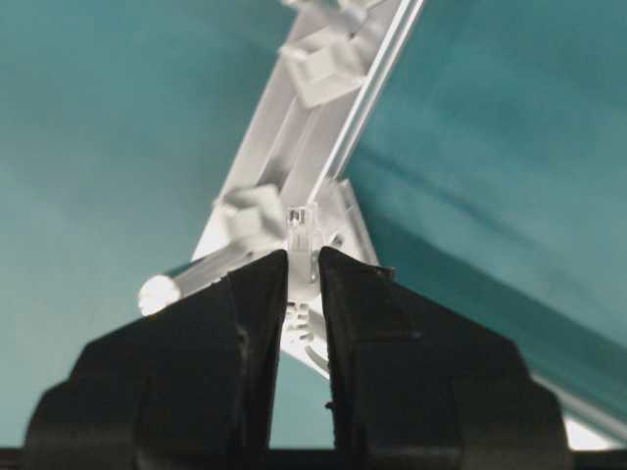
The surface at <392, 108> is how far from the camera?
22.2 centimeters.
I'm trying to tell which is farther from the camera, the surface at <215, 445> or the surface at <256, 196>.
The surface at <256, 196>.
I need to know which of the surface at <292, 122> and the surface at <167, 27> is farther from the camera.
The surface at <167, 27>.
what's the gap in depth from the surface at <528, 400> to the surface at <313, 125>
12.6 centimeters.
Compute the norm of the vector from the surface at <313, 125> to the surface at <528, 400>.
14.0 centimeters.
